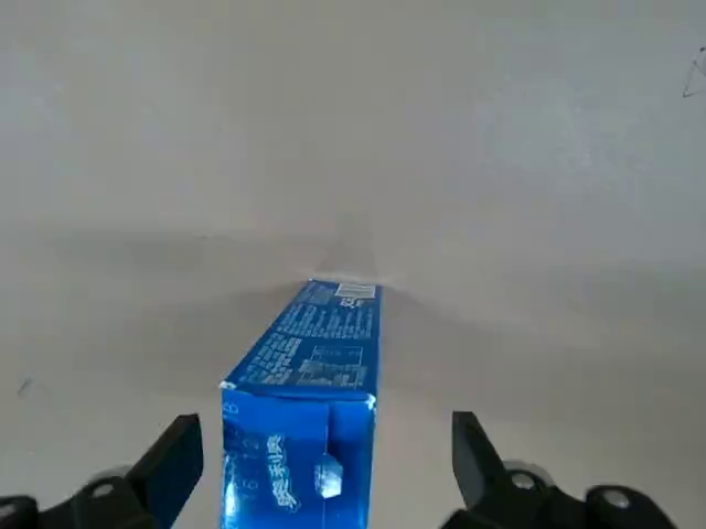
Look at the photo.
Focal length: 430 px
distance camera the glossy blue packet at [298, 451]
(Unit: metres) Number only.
0.142
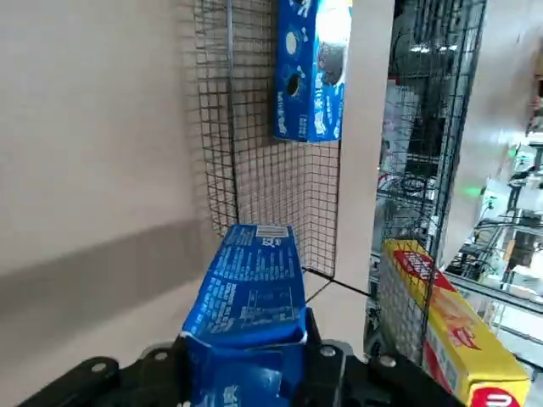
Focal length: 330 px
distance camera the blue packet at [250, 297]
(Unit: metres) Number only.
0.154
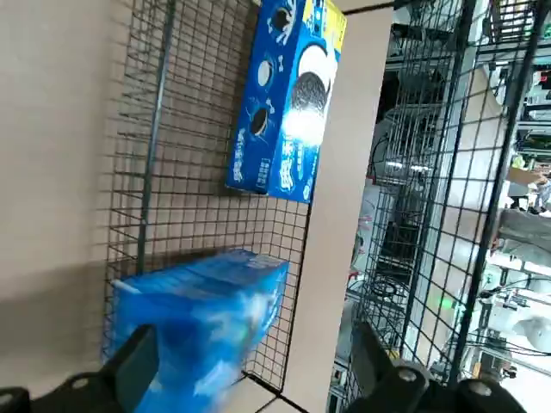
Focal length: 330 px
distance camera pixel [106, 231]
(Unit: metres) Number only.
0.233
